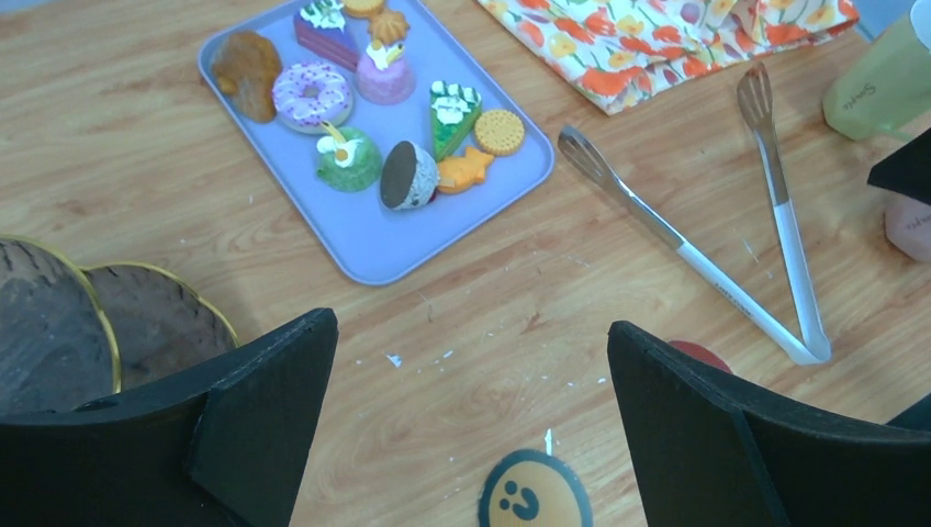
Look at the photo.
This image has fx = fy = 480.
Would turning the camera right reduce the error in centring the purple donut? no
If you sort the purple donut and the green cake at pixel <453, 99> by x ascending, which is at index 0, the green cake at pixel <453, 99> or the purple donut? the purple donut
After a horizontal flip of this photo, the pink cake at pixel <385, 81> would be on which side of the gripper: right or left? right
